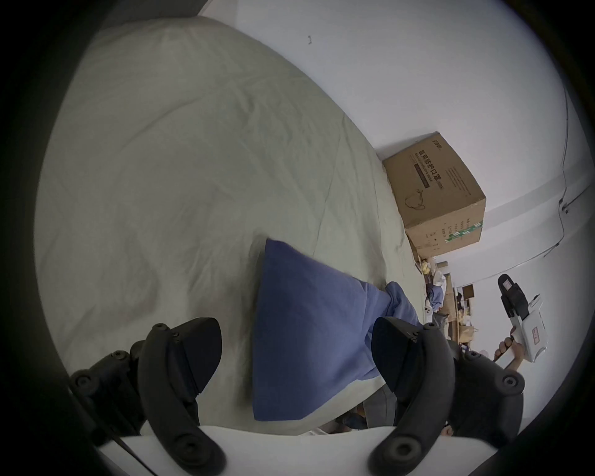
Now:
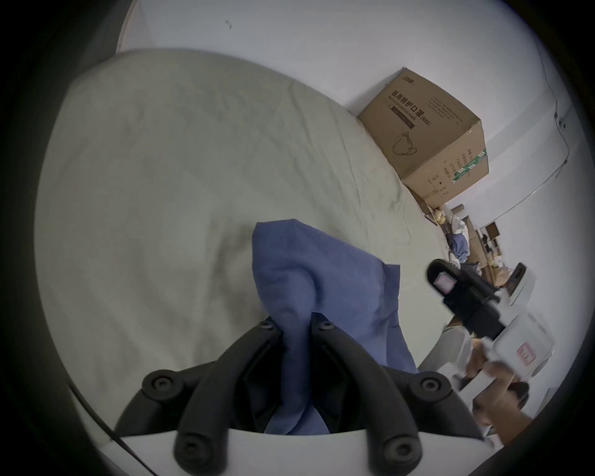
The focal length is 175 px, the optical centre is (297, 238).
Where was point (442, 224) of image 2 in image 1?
[425, 274]
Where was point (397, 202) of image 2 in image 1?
[399, 247]
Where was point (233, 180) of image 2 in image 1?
[322, 203]
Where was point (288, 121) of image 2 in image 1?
[346, 160]
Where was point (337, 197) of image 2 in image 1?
[370, 234]
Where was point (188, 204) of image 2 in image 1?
[299, 211]
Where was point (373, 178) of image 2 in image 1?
[389, 223]
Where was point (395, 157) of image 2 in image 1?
[405, 208]
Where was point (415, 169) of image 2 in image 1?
[418, 223]
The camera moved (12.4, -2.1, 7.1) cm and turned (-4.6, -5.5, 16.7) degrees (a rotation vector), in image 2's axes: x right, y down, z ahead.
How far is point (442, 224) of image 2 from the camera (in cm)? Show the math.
Same point in image 1: (425, 274)
Lens distortion: too large to triangulate
Depth ~ 87.5 cm
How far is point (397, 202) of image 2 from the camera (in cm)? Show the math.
Same point in image 1: (399, 247)
Lens distortion: too large to triangulate
Depth ~ 48.2 cm
